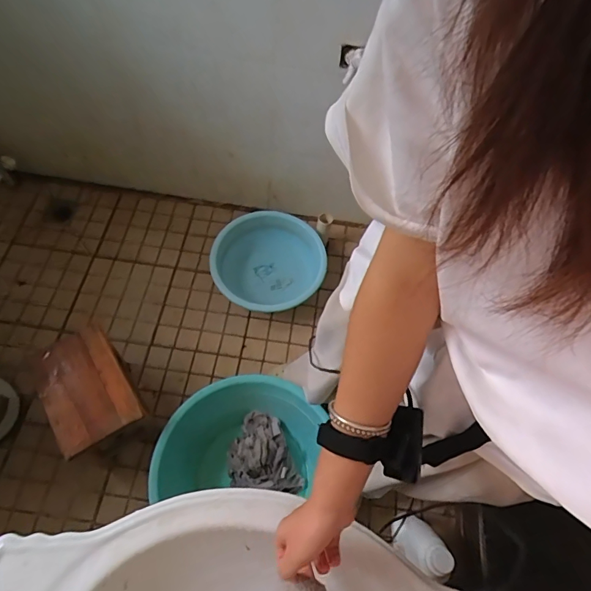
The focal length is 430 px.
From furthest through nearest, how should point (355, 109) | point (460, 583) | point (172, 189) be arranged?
point (172, 189) → point (460, 583) → point (355, 109)

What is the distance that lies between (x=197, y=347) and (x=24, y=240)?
88.4cm

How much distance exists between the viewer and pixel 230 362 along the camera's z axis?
4.584 ft

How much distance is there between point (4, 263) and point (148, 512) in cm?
137.9

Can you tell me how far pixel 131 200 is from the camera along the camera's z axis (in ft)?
6.129

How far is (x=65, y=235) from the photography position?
156.1 cm

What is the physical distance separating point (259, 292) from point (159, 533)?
1075mm

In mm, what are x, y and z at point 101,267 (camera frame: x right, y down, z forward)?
(-699, -102, 1544)

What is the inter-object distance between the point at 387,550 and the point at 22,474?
116.0 cm

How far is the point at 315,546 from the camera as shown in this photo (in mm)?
400

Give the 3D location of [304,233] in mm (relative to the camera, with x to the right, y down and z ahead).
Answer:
(32, -222, 1533)

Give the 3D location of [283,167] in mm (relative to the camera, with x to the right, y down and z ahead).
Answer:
(-42, -451, 1508)

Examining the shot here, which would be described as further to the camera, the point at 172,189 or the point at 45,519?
the point at 172,189

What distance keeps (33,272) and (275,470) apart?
1100mm

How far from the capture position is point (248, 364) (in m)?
1.386

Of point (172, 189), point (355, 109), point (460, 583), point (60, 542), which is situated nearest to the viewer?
point (355, 109)

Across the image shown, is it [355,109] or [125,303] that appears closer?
[355,109]

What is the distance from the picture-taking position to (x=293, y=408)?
123.9cm

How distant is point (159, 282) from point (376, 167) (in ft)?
4.538

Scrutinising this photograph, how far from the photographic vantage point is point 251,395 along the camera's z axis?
4.037 ft

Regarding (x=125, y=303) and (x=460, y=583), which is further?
(x=125, y=303)

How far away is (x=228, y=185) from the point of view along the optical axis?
1.568 meters

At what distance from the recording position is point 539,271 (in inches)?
8.32
